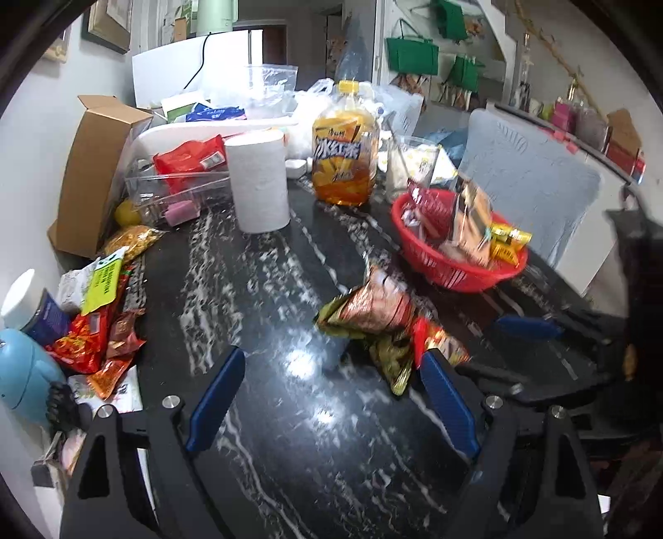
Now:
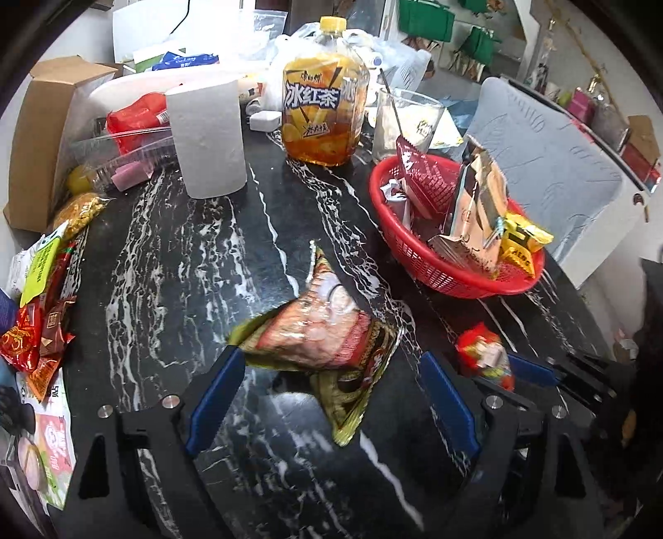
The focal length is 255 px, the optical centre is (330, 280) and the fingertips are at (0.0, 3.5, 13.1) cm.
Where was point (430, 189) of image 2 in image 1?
[436, 215]
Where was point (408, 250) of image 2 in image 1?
[425, 259]
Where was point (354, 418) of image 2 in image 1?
[404, 374]
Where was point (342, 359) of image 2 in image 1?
[396, 321]
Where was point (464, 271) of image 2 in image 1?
[465, 266]
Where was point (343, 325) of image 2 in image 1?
[394, 299]
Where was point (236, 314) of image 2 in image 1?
[305, 313]
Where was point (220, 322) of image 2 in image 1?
[292, 320]
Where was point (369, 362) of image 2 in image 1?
[411, 327]
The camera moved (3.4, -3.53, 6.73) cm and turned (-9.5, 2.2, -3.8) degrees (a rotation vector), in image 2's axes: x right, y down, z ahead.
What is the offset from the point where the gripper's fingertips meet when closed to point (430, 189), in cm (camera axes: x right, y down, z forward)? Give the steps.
In image 1: (436, 215)
Lens distortion: too large to triangulate
Estimated depth ≈ 16.3 cm
Right of the camera ≈ 7.1 cm
Down from the camera ≈ -6.5 cm
From the fingertips = (right, down, depth) - fingertips = (7.1, -6.5, 16.3) - (0.0, 3.5, 13.1) = (7.1, -10.0, 3.2) cm
If I closed now, would that point be between the fingertips? no
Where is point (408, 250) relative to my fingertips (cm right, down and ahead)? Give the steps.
In image 1: (425, 259)
Lens distortion: small
With the camera's turn undone = (425, 259) rotated by (9.5, -2.2, 3.8) degrees = (419, 222)
Disparity in y = 222 - 250 = -28 px
Pixels from centre = 222 - 280 = -58 px
Depth = (focal length × move down - pixels from centre × move ahead) / disparity = (255 × (-3.53) - (-58) × 6.73) / (-28) = (-900.15 - (-390.34)) / (-28) = -509.81 / (-28) = 18.2 cm
Right of the camera ≈ 5.8 cm
Down from the camera ≈ -2.2 cm
From the fingertips = (right, down, depth) - fingertips = (5.8, -2.2, 18.2) - (0.0, 3.5, 13.1) = (5.8, -5.7, 5.1) cm
If I closed now, would that point be between the fingertips? no
